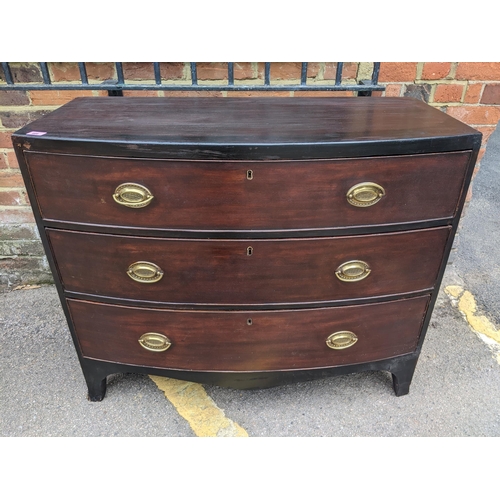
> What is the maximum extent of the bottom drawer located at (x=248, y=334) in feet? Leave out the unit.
3.0
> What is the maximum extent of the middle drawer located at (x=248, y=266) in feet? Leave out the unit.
3.2
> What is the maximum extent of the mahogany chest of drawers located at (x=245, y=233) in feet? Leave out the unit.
3.4
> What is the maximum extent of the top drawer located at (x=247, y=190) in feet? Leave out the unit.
3.3
